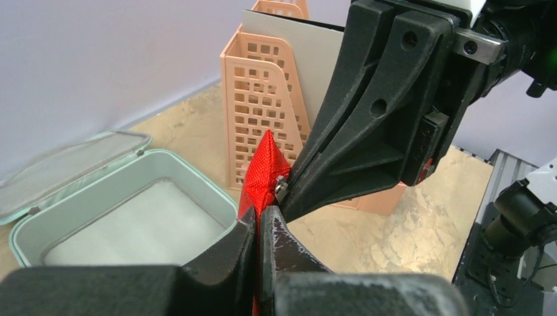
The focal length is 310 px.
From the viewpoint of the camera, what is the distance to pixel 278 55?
47.7cm

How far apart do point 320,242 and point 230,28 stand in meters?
0.618

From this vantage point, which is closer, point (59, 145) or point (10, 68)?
point (10, 68)

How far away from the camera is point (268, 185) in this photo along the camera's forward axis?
0.148 meters

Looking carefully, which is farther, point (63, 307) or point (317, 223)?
point (317, 223)

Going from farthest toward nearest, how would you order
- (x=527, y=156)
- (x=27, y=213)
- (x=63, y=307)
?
(x=527, y=156), (x=27, y=213), (x=63, y=307)

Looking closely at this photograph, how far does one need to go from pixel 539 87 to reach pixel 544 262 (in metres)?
0.469

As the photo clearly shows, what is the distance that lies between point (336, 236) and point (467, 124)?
1.593 ft

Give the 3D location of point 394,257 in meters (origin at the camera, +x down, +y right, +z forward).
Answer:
(0.170, 0.200, 0.520)

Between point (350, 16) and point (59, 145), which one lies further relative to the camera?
point (59, 145)

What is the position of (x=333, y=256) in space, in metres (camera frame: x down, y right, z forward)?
(0.166, 0.093, 0.511)

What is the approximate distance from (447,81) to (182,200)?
0.491 meters

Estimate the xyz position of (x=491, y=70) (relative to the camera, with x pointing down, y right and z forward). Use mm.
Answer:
(-51, 125, 176)

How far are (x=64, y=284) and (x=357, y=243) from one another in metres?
0.542

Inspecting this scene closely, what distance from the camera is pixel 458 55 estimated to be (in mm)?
150

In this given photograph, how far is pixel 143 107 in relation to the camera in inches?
28.70

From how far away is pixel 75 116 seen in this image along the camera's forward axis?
611 mm

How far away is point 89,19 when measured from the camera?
54.7 centimetres

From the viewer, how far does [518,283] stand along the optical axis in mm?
490

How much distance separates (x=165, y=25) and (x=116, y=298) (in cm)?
74.7

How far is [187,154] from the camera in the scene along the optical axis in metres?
0.655

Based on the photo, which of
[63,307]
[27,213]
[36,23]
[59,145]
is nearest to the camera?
[63,307]

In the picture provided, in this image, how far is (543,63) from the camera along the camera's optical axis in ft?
0.677
